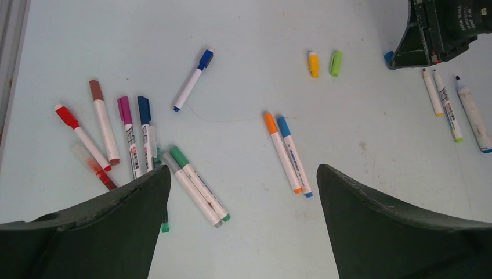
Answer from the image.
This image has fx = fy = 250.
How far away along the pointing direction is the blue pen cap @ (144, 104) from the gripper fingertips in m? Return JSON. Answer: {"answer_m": 0.173}
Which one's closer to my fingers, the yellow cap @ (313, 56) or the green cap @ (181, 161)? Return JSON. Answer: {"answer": "green cap"}
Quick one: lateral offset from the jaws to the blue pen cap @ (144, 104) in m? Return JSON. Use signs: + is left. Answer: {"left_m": 0.139}
